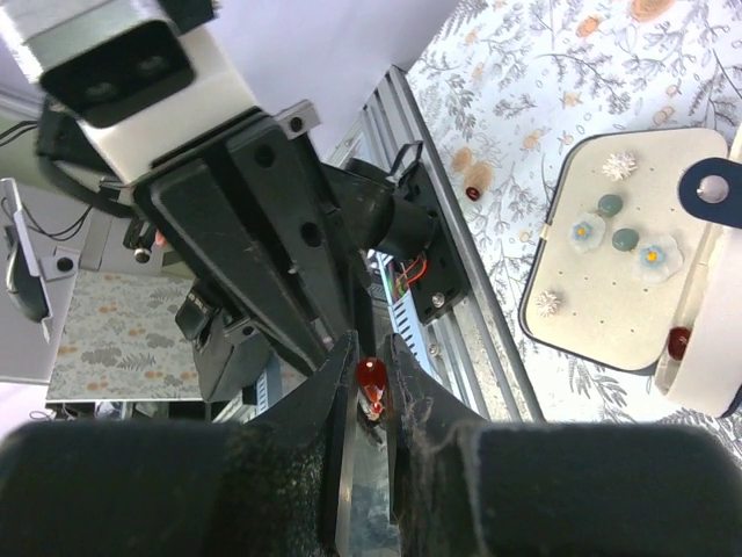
### If I drew a straight line from the red drop located at (678, 339) to the small green round stud located at (627, 237), how long would it be (millimeters)?
Approx. 70 mm.

### What's the camera's distance to the red drop located at (678, 339) (millimeters)?
Approx. 251 mm.

### need width of the case located at (615, 319)
[millimeters]
Approx. 111 mm.

